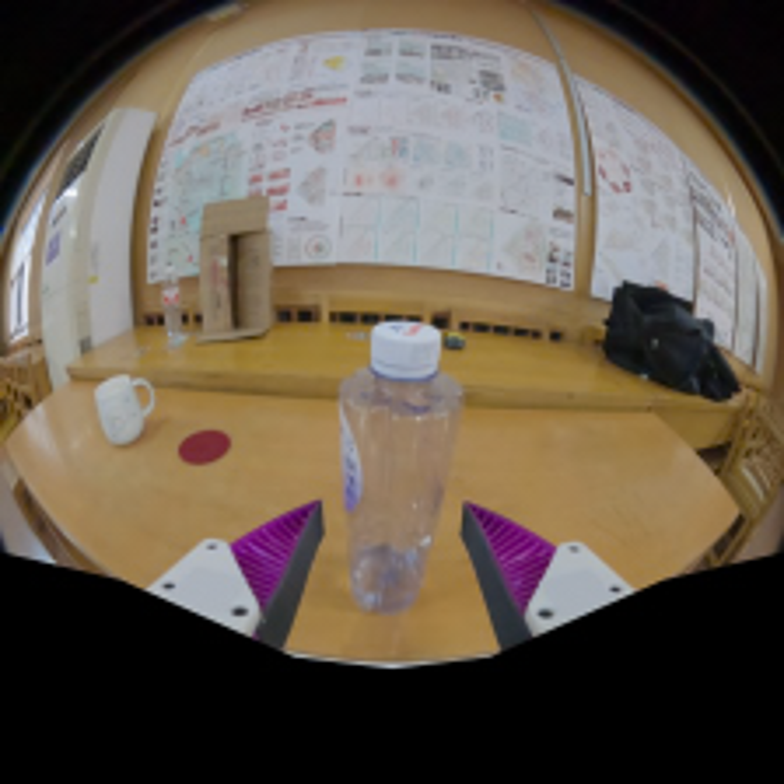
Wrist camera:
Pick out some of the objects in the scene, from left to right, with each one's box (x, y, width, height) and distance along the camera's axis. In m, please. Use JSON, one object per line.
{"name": "clear plastic bottle", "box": [161, 262, 25, 84], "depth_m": 0.716}
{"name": "red round coaster", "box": [178, 430, 53, 36], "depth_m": 0.401}
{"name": "cardboard box", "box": [196, 196, 77, 147], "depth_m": 0.768}
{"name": "clear plastic bottle", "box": [340, 322, 122, 290], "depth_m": 0.128}

